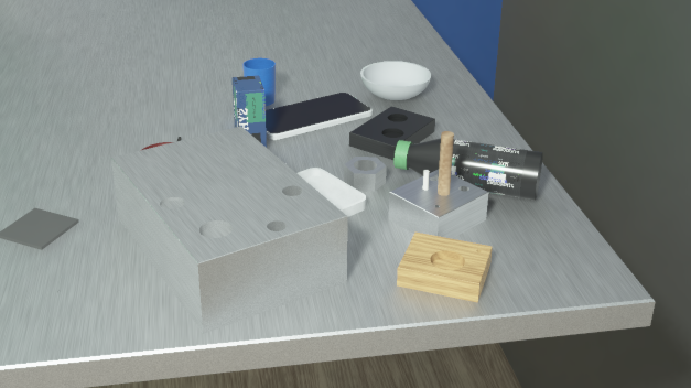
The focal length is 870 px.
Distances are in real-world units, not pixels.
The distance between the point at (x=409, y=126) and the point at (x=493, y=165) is 6.2 inches.
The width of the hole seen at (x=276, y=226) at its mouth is 0.6 inches.
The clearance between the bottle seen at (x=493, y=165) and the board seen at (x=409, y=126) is 0.8 inches.
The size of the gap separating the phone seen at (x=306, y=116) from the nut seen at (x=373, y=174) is 4.4 inches.
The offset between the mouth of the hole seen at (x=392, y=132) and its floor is 0.2 inches.
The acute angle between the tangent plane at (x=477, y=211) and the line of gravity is 0°.
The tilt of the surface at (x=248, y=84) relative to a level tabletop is 0°.
